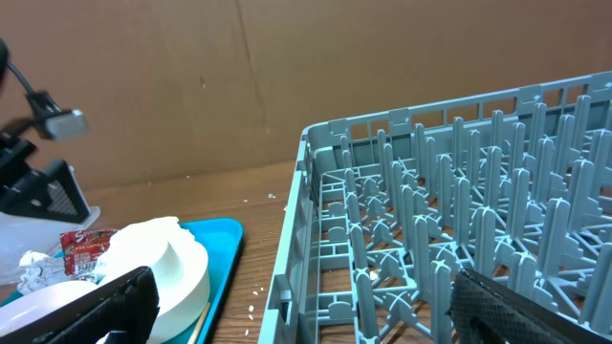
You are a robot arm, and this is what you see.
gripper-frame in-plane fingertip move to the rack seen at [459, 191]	right: 15 cm and down: 7 cm
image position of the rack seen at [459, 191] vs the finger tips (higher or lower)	higher
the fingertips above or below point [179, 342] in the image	above
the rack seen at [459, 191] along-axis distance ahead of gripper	19 cm
